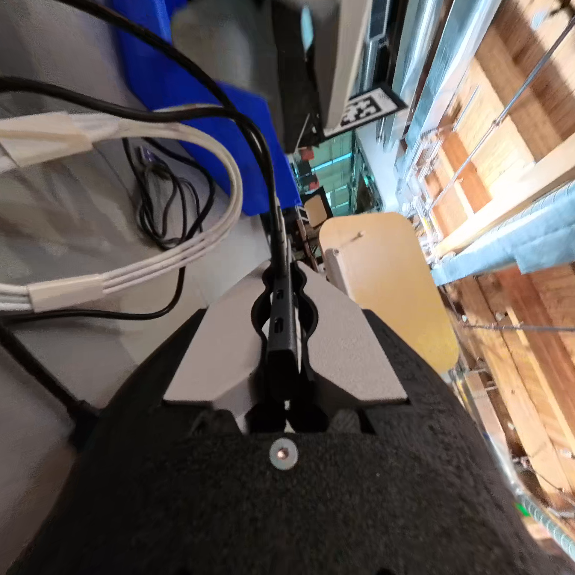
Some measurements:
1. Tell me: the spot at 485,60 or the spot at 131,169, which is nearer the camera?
Should be the spot at 131,169.
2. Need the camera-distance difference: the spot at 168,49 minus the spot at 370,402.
The spot at 168,49 is 3 centimeters farther back.
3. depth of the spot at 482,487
Its depth is about 5 centimeters.
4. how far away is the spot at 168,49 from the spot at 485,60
It comes to 437 centimeters.
